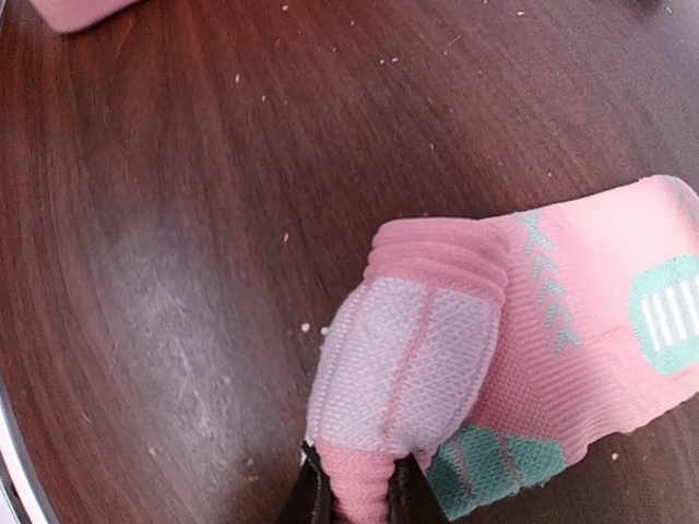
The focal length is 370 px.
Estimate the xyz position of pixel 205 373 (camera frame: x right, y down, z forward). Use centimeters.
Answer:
(-4.1, 3.1, 9.2)

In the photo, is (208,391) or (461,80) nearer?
(208,391)

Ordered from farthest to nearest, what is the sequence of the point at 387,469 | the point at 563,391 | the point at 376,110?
the point at 376,110
the point at 563,391
the point at 387,469

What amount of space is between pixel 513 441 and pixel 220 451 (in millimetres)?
80

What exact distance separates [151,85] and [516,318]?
14.4cm

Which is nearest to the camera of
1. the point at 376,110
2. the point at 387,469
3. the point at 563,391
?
the point at 387,469

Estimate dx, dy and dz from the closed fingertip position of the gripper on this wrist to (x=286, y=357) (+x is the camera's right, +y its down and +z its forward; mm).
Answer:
(-20, -29, 3)

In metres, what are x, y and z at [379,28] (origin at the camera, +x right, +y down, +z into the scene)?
(0.010, -0.090, 0.124)

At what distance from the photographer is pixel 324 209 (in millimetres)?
106

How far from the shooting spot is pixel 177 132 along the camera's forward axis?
0.11 metres

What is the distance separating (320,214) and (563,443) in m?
0.10

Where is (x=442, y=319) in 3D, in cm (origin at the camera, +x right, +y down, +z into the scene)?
(1.9, 1.3, 7.9)

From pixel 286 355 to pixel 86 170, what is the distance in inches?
3.68

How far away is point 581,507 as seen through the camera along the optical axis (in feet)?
0.30

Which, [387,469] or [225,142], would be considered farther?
[225,142]

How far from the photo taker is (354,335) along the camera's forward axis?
0.259ft

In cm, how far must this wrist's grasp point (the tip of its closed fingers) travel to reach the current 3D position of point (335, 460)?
2.8

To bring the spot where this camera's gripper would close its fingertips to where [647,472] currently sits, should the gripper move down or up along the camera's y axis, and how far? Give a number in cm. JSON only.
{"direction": "down", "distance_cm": 2.7}

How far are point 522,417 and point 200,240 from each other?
0.10 m

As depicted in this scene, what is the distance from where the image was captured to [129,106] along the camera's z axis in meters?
0.11

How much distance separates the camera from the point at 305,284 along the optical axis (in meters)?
0.10

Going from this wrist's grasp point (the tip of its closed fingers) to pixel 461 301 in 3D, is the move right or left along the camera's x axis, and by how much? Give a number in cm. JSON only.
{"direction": "right", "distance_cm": 2.2}

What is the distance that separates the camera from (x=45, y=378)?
0.09m

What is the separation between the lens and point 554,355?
9.4 cm

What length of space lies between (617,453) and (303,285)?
123mm

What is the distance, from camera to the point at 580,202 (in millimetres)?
110

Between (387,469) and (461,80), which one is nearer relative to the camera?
(387,469)
